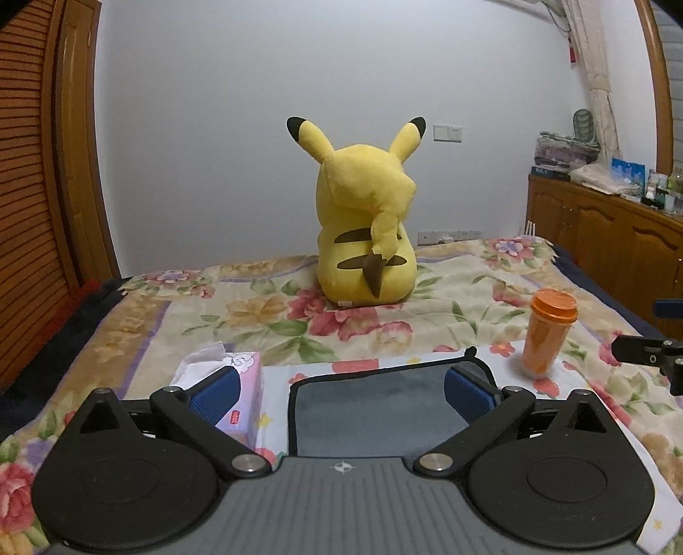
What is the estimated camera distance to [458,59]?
135.3cm

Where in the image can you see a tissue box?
(239, 384)

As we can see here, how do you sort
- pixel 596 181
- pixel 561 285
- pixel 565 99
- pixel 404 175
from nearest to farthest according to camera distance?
pixel 404 175 → pixel 561 285 → pixel 596 181 → pixel 565 99

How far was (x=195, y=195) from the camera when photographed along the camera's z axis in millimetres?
1527

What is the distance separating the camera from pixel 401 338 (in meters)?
0.62

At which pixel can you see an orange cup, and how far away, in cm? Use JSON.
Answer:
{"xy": [548, 331], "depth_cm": 41.1}

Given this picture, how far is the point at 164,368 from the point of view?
1.690 ft

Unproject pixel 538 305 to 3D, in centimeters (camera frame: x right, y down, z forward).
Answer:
(29.3, 1.5, 41.9)

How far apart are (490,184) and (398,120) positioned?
687mm

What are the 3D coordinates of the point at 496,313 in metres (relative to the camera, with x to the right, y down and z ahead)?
(0.352, 0.041, 0.681)

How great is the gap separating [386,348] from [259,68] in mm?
1527

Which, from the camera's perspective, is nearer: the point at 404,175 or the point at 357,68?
the point at 404,175

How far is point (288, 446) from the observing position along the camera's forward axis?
35.3 cm

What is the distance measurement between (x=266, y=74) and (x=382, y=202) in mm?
1253

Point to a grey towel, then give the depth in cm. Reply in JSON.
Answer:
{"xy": [371, 405], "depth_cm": 42.0}

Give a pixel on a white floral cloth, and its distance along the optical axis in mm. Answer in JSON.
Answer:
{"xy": [281, 376], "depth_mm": 494}

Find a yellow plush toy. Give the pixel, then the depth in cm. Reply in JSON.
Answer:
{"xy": [366, 222], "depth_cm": 67.6}

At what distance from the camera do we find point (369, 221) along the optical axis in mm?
673

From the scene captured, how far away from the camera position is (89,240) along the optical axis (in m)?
1.29

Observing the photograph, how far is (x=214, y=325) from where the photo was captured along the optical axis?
26.80 inches

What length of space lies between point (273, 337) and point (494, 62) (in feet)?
6.38
